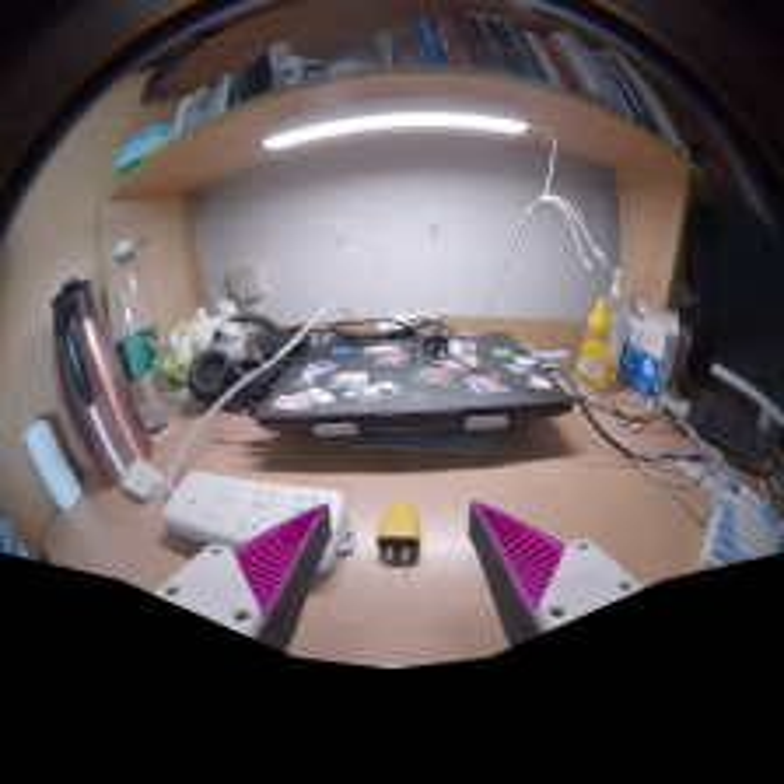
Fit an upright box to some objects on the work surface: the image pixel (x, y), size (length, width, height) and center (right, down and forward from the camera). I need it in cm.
- yellow plug adapter: [400, 526], [4.3, 3.1, 2.8], [0.6, 11.1, 22.7] cm

